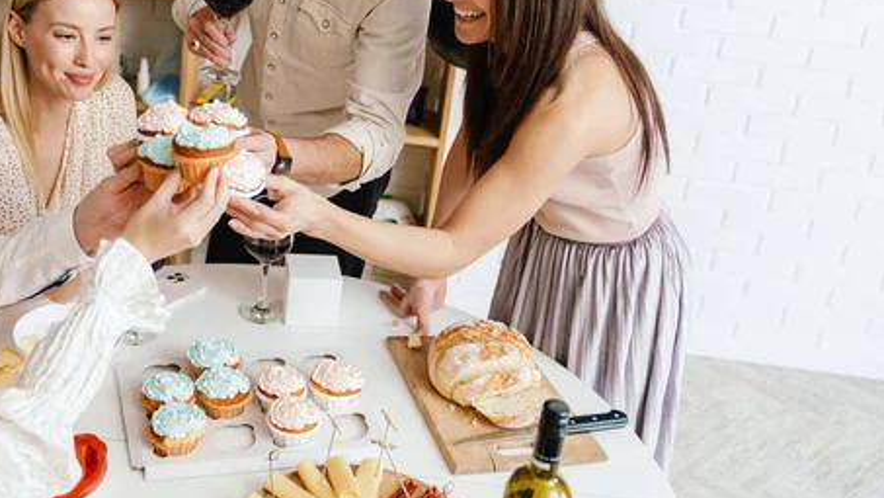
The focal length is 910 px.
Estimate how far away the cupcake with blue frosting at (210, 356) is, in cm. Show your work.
Edges: (186, 357), (241, 357)
Real span ≈ 9.9 cm
Apparent span = 241 - 186 = 55 px
Distance from the camera = focal length * real span / apparent span = 910 * 9.9 / 55 = 163.8 cm
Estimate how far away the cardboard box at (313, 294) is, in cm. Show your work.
Edges: (313, 255), (313, 326)
Real span ≈ 14.5 cm
Apparent span = 326 - 255 = 71 px
Distance from the camera = focal length * real span / apparent span = 910 * 14.5 / 71 = 185.8 cm
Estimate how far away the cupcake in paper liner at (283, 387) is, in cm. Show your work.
Edges: (256, 394), (305, 377)
Real span ≈ 9.1 cm
Apparent span = sqrt((305 - 256)^2 + (394 - 377)^2) = 52 px
Distance from the camera = focal length * real span / apparent span = 910 * 9.1 / 52 = 159.2 cm
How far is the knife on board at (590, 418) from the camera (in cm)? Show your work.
Edges: (453, 443), (627, 418)
Real span ≈ 30.1 cm
Apparent span = sqrt((627 - 453)^2 + (443 - 418)^2) = 176 px
Distance from the camera = focal length * real span / apparent span = 910 * 30.1 / 176 = 155.6 cm
